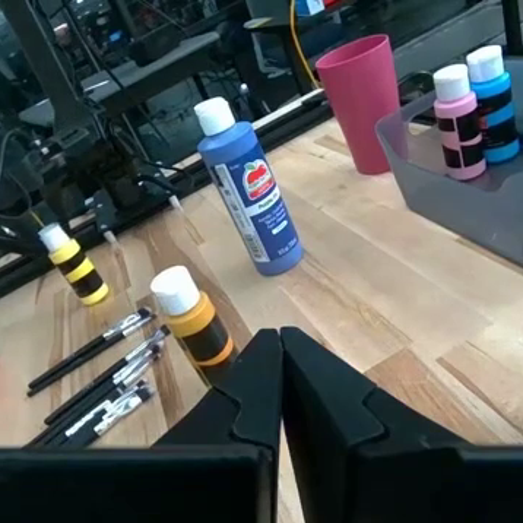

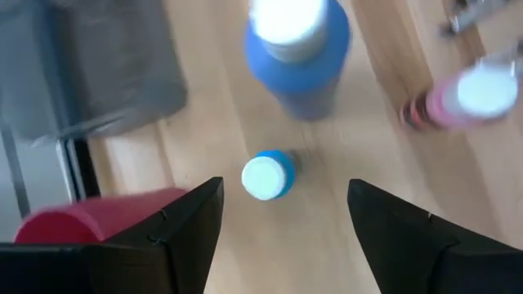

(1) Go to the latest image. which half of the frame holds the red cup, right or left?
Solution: left
